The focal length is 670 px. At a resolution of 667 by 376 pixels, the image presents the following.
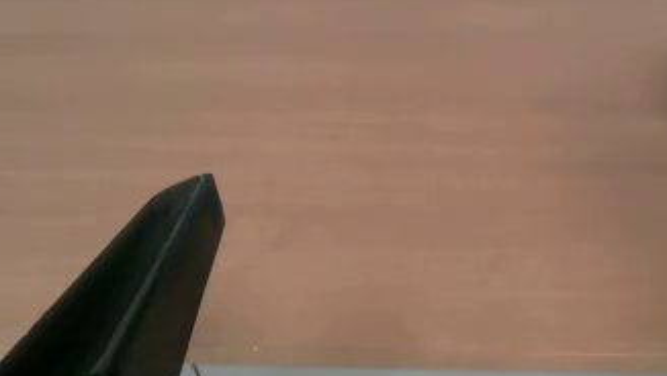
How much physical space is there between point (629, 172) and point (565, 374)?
17.5 centimetres

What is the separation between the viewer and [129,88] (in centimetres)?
60.0

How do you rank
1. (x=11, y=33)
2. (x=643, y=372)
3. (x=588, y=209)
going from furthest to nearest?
(x=11, y=33) > (x=588, y=209) > (x=643, y=372)

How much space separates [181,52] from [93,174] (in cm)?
17.7

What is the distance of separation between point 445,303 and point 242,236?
143 mm

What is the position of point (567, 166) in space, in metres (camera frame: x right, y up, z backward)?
(0.170, 0.016, -0.462)

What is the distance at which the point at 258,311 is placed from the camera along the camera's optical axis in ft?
1.290

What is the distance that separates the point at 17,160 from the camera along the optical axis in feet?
1.757

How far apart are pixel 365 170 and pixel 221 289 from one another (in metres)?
0.136

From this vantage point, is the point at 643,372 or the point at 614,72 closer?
the point at 643,372

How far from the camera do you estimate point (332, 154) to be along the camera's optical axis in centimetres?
49.9

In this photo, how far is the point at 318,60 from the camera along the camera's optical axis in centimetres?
60.9

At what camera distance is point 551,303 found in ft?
1.220

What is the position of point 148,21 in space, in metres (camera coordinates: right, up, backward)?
(-0.181, 0.166, -0.698)

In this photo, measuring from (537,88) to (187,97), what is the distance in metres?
0.294

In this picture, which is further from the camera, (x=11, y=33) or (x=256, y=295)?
(x=11, y=33)

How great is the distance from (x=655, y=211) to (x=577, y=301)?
101 mm

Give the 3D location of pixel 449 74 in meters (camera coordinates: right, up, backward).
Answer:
(0.101, 0.098, -0.569)

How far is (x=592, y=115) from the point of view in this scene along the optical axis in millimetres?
506

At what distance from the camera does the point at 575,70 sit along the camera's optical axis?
21.96 inches

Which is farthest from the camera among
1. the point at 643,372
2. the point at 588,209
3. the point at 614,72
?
the point at 614,72

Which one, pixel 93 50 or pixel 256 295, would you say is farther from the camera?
pixel 93 50

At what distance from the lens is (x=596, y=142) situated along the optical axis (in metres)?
0.481
